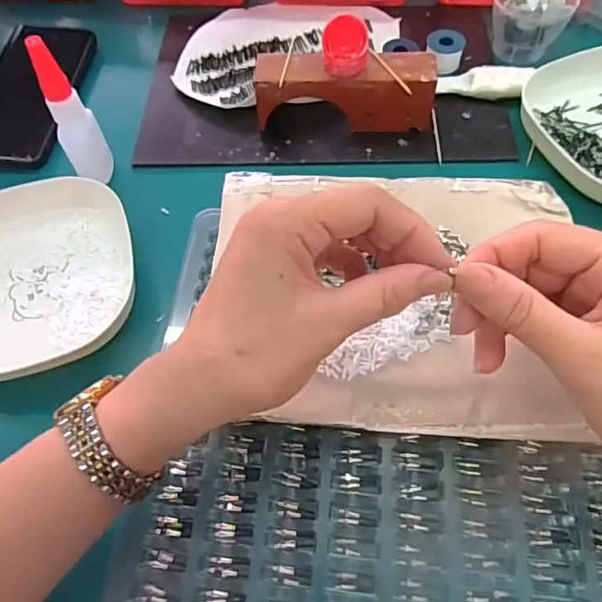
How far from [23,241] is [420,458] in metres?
0.30

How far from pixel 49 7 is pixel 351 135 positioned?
0.37 m

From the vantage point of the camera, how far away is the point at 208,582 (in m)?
0.26

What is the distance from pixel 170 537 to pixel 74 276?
7.23 inches

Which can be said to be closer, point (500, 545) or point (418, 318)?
point (500, 545)

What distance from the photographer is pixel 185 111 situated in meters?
0.43

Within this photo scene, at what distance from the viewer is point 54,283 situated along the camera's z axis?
13.94 inches

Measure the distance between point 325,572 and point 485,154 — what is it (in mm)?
307

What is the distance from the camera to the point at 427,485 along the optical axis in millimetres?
283

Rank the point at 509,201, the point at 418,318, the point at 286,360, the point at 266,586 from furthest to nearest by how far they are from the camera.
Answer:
the point at 509,201, the point at 418,318, the point at 266,586, the point at 286,360

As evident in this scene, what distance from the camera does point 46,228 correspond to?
0.37 m

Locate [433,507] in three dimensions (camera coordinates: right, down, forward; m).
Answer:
(0.068, 0.105, 0.277)

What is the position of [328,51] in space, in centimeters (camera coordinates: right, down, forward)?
(1.9, -17.7, 36.5)

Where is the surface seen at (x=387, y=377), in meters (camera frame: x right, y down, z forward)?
(0.047, 0.042, 0.295)

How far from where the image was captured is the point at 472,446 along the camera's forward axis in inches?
11.56

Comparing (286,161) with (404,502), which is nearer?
(404,502)

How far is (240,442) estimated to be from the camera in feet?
0.98

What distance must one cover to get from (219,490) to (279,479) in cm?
3.2

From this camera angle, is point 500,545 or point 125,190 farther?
point 125,190

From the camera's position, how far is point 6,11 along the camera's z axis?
1.699 feet

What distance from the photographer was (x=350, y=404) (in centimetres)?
28.9

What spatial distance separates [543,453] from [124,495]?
0.695ft

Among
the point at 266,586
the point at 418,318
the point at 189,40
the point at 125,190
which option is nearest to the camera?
the point at 266,586
